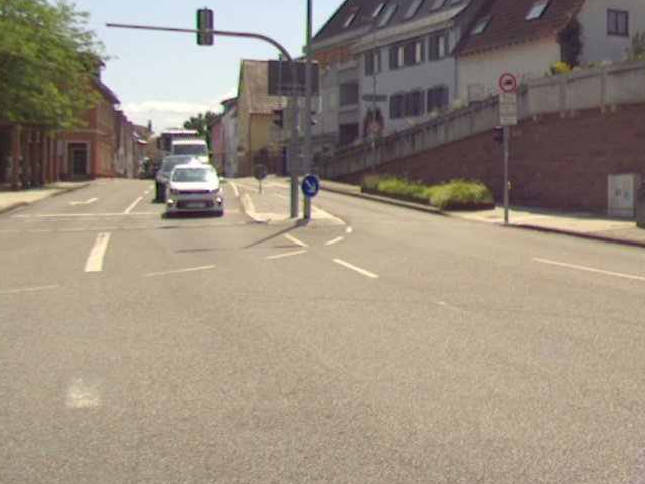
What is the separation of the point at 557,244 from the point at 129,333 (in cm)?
1501

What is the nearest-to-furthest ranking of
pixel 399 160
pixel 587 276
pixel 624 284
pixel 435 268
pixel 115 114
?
1. pixel 624 284
2. pixel 587 276
3. pixel 435 268
4. pixel 399 160
5. pixel 115 114

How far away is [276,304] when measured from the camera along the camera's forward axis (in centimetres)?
1225

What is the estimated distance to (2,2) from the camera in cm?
5014

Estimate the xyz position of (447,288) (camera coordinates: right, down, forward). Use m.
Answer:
(1.70, 0.61, 13.60)

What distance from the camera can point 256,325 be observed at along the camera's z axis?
10501 millimetres

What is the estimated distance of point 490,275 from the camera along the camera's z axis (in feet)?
49.3

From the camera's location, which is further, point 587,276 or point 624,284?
point 587,276

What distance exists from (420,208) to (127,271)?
22486mm

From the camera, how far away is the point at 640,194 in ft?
96.8

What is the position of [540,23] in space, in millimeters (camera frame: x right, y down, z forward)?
(9814, -9609, 44254)

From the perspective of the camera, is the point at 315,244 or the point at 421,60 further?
the point at 421,60

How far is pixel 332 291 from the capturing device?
13546 millimetres

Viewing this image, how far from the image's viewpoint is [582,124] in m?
32.8

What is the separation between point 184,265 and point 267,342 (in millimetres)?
8797

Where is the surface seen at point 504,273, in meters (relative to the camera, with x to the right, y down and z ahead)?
(2.82, 0.48, 15.35)

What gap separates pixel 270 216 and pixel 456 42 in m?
23.7

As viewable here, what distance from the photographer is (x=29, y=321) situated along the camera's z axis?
11.7 metres

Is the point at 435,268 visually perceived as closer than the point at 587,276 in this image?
No

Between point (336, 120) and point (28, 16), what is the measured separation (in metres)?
23.4

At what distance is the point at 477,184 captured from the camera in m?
40.7

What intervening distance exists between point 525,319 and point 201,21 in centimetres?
2105

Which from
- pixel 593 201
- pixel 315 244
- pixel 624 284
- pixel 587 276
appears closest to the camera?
pixel 624 284
